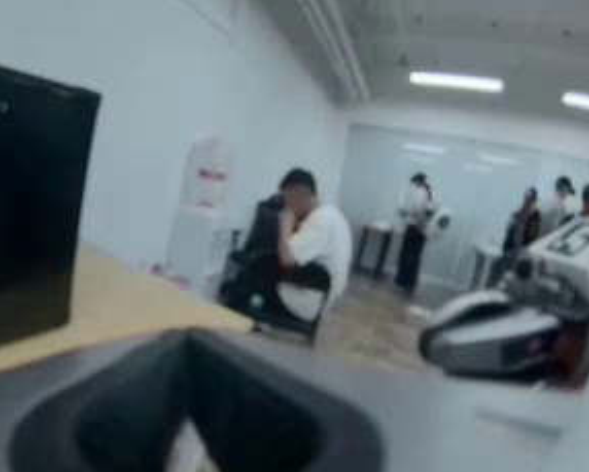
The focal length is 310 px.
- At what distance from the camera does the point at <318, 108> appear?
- Maybe 464.8 centimeters.
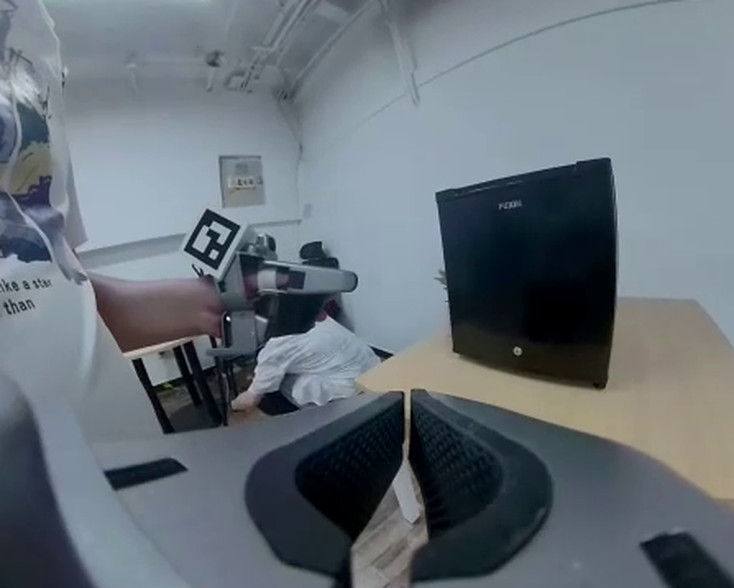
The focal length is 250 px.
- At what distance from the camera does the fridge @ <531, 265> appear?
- Maybe 45.4 centimeters.
